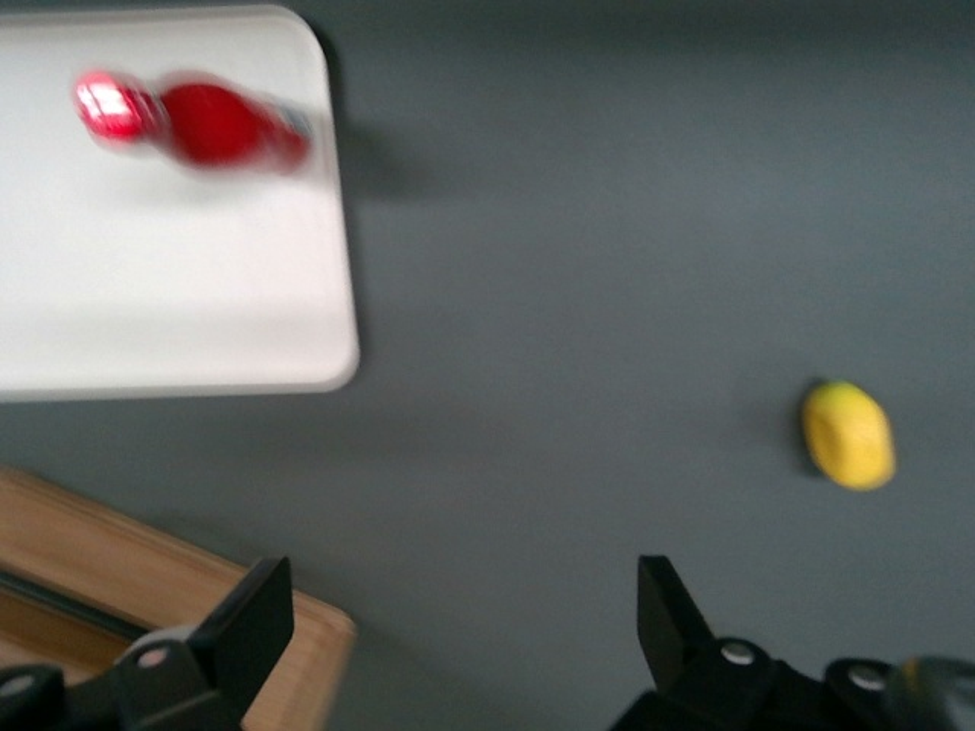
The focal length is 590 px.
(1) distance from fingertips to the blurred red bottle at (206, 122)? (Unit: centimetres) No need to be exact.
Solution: approx. 26 centimetres
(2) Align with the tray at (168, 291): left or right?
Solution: left
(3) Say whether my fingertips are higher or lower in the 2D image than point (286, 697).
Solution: higher
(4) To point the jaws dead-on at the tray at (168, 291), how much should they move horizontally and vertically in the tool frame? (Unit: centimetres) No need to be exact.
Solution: 24 centimetres to the left / 7 centimetres up
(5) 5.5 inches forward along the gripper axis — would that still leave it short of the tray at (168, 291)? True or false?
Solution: true
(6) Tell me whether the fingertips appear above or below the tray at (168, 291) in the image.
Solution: below
